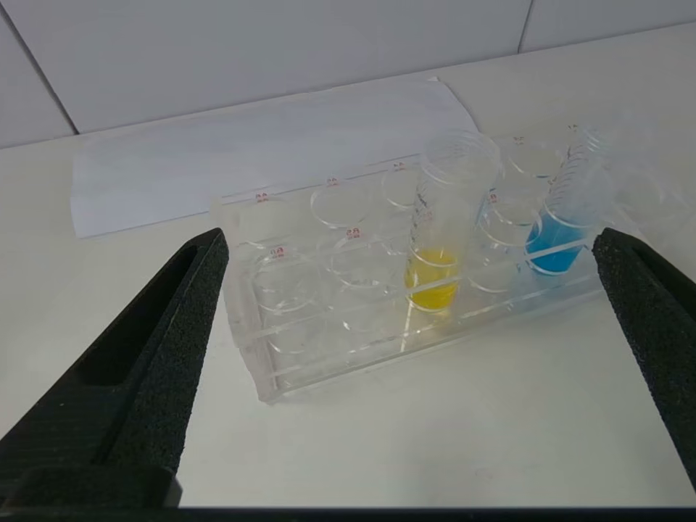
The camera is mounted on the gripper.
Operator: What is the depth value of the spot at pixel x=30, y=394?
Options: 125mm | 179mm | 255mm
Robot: 255mm
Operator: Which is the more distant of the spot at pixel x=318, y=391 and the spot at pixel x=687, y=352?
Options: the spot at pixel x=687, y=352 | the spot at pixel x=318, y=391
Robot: the spot at pixel x=318, y=391
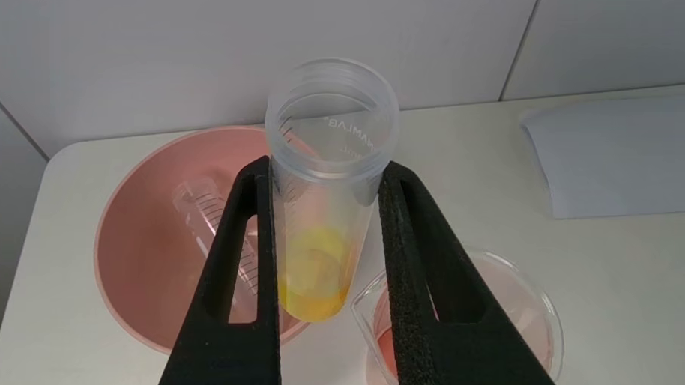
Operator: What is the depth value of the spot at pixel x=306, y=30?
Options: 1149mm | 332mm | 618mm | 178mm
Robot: 332mm
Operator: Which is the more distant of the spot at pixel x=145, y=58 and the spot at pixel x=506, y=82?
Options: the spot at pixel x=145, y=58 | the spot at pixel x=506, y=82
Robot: the spot at pixel x=506, y=82
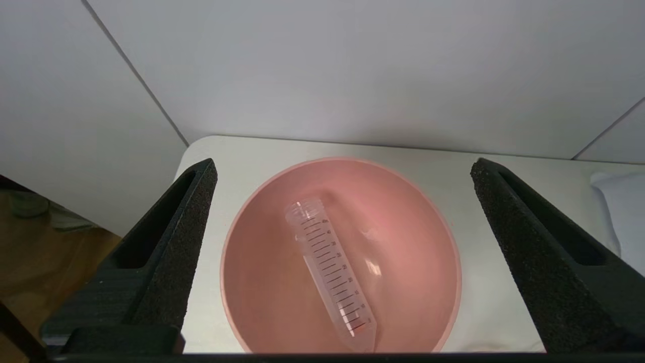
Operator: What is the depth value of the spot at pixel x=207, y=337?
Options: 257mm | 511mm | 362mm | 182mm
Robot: 257mm
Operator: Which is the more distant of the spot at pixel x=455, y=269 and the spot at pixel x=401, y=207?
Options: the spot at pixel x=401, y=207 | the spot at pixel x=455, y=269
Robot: the spot at pixel x=401, y=207
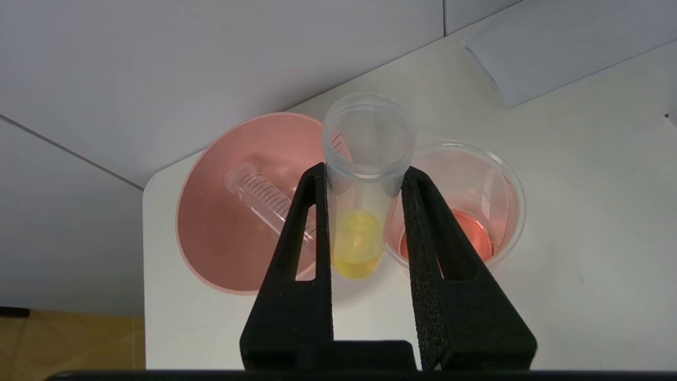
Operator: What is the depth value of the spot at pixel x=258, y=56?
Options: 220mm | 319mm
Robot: 319mm
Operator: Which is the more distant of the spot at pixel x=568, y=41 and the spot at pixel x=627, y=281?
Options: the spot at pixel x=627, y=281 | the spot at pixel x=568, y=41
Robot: the spot at pixel x=568, y=41
